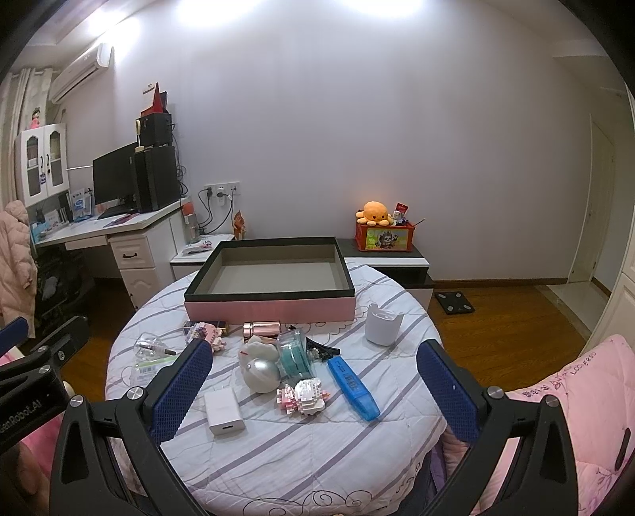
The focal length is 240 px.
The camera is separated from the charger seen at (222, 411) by 22.5 cm.
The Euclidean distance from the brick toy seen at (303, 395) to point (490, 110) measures 201.0 cm.
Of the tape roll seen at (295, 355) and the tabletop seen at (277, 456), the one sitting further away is the tape roll.
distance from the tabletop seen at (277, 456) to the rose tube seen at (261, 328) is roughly 17.3 cm
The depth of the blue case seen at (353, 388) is 26.2 cm.
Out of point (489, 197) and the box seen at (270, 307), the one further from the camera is point (489, 197).
